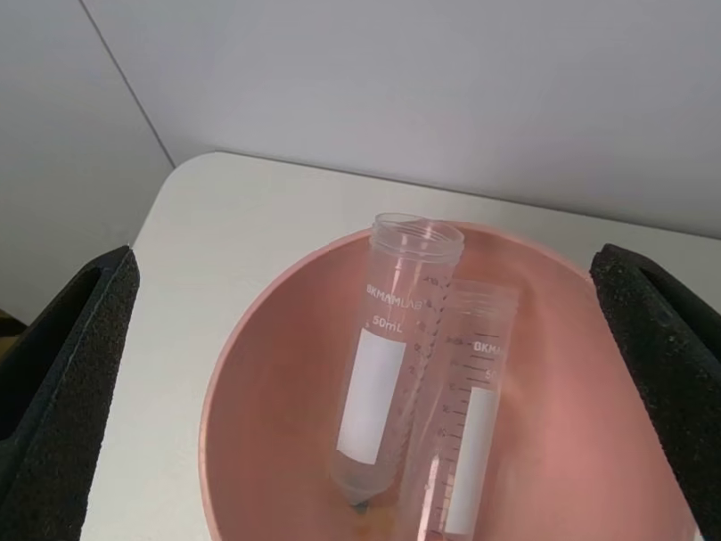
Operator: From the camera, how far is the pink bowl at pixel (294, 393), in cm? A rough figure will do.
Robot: 23 cm.
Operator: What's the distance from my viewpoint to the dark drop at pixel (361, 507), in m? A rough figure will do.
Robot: 0.23 m.
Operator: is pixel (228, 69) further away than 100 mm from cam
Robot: Yes.
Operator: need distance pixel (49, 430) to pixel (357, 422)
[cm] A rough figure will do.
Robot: 15 cm.
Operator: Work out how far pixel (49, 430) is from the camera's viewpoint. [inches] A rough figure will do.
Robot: 3 in.
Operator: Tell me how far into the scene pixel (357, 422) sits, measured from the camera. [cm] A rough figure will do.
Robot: 21 cm.
